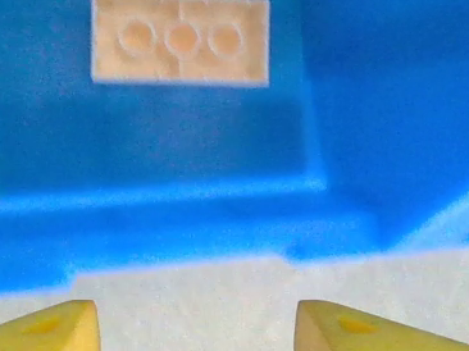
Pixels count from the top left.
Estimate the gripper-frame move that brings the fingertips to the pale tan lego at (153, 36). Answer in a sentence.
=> The move that takes the tool tip to the pale tan lego at (153, 36), in its own frame, is 14 millimeters to the left, 27 millimeters up and 107 millimeters forward.
